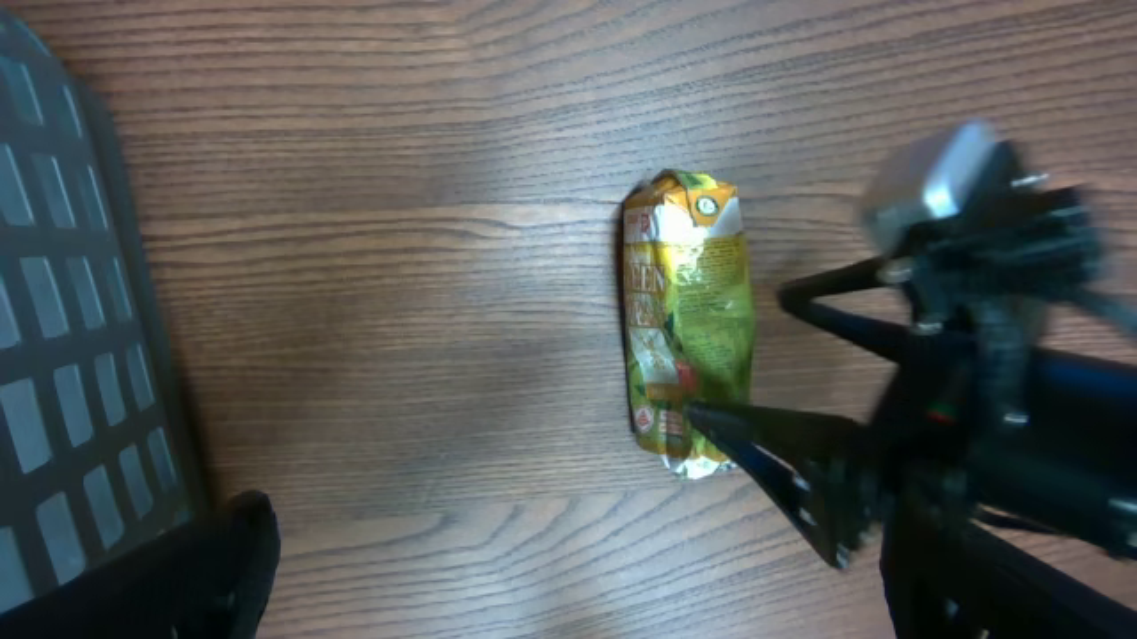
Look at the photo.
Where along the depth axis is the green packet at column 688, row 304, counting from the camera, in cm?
Approx. 25.8 centimetres.
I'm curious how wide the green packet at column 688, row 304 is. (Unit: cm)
Approx. 6.3 centimetres.
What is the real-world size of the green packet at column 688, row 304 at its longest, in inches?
Approx. 5.7 inches.
